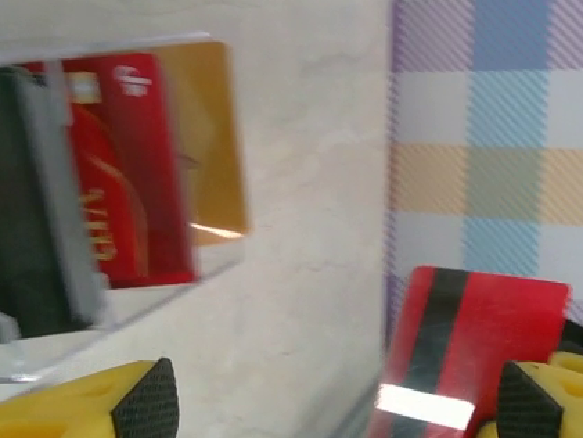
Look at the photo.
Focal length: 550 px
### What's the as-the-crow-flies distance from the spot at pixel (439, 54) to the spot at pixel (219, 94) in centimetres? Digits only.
49.1

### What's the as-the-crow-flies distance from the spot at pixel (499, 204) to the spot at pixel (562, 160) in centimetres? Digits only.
8.9

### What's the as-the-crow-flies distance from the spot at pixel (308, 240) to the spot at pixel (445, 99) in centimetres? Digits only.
30.4

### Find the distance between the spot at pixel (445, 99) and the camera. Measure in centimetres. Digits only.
64.5

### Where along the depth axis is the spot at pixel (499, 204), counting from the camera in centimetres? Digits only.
63.9

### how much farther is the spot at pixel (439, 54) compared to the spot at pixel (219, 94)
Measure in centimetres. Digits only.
41.8

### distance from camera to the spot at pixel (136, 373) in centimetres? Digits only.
8.6

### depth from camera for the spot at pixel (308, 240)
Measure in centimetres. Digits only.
45.6

